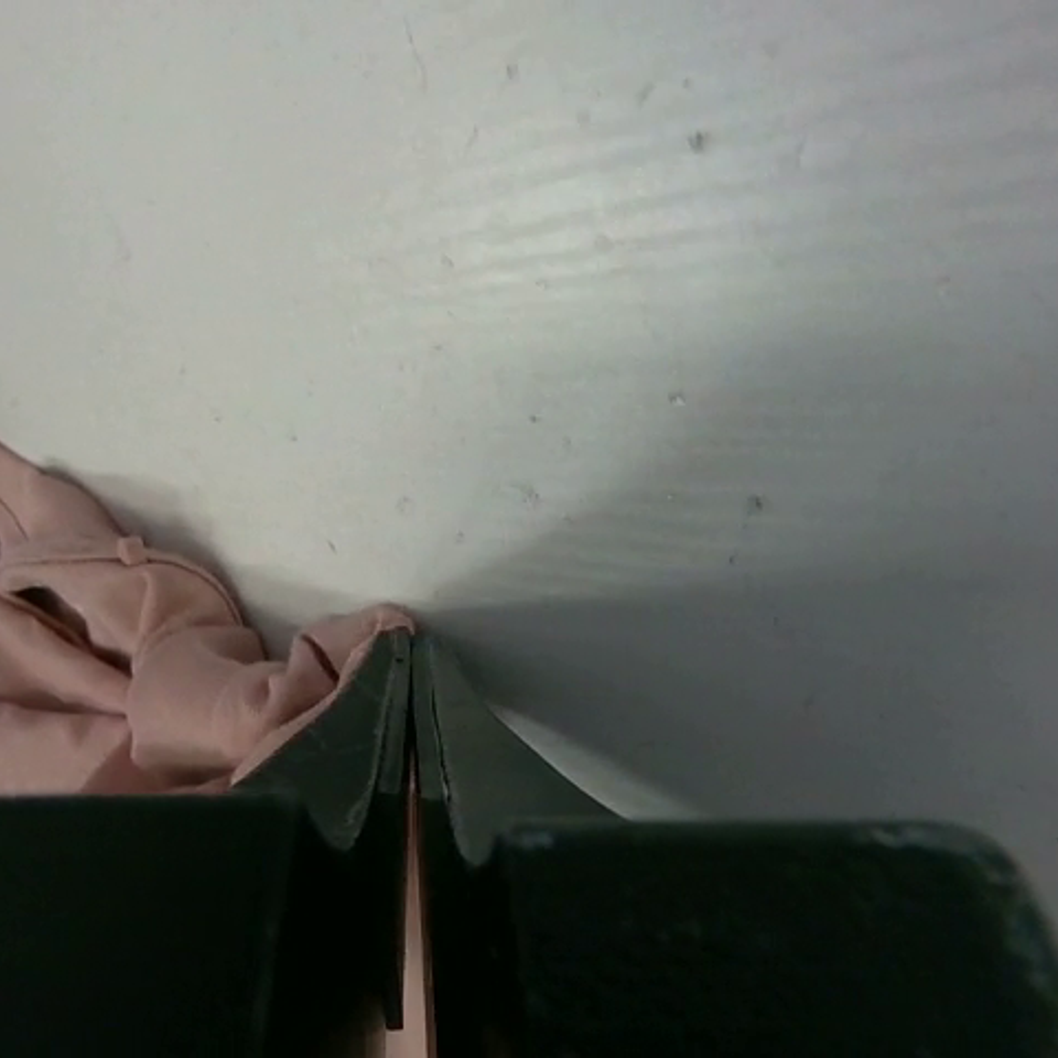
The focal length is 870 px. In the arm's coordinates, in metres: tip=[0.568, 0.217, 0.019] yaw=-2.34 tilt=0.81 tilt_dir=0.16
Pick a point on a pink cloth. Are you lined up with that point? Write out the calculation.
Pink cloth: at (98, 666)
Spot straight below the gripper: (415, 645)
Offset right in the image ≈ -0.090 m
Offset up in the image ≈ -0.036 m
Image right, in the arm's axes = (cos(yaw), sin(yaw)) = (cos(-2.34), sin(-2.34)) = (-0.696, -0.718)
Image up, in the arm's axes = (-sin(yaw), cos(yaw)) = (0.718, -0.696)
Move = offset right × image right + offset up × image up = -0.090 × (-0.696, -0.718) + (-0.036) × (0.718, -0.696) = (0.037, 0.090) m
Goal = tip + move = (0.568, 0.217) + (0.037, 0.090) = (0.605, 0.307) m
Length of the move = √(0.037² + 0.090²) = 0.097 m
Lined up (within 0.02 m)? 0.097 ≥ 0.02, so no
